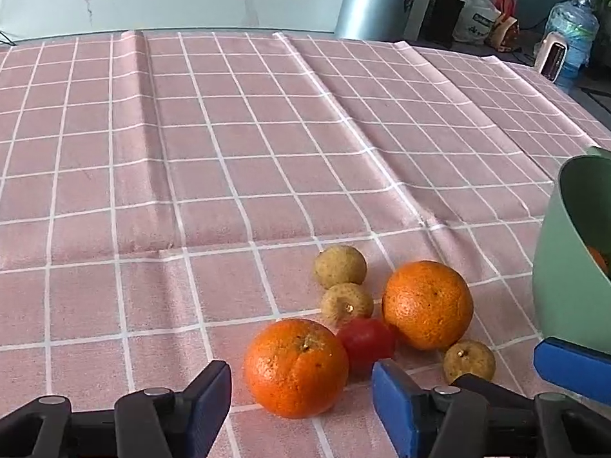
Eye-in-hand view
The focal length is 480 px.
Operator: Is the list [the small brown round fruit located at (468, 356), the orange located at (296, 365)] already sorted by image x from smallest to largest, with x growing rightward?
(a) yes (b) no
Robot: b
Operator: Moving the center of a region of interest from the orange located at (296, 365) over to the small brown round fruit located at (468, 356), is the horizontal move to the left or right?
(a) right (b) left
Robot: a
Operator: Counting pixel columns from the left edge, does the green bowl located at (608, 205) come after the middle column?
(a) yes (b) no
Robot: a
